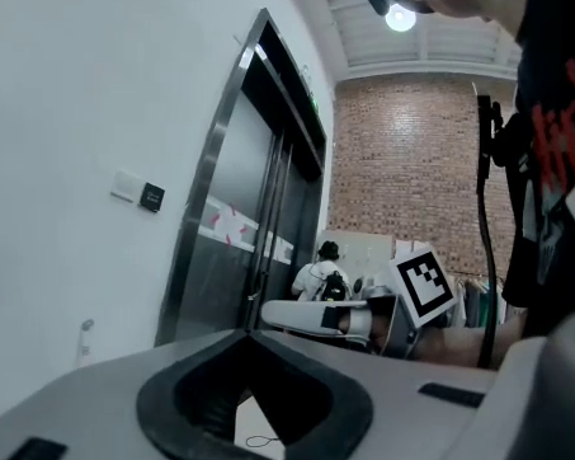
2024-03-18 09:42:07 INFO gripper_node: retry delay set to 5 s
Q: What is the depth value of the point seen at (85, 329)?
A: Maybe 34 cm.
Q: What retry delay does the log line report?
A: The log line reports a retry delay of 5 s.
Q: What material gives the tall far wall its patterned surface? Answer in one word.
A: Brick
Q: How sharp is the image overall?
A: Somewhat soft and grainy
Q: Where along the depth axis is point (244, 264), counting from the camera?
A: Somewhere near 140 cm.
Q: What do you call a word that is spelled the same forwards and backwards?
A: A word that reads the same in both directions is called a palindrome.
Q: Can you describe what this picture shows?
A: A wide, tilted view of a high-ceilinged room shows a dark double door in a white wall, a person with a backpack in the background, and someone close by at the right next to a device with a black-and-white square marker.
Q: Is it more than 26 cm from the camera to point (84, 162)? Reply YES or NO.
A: YES
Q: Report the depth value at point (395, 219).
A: Its depth is about 265 cm.
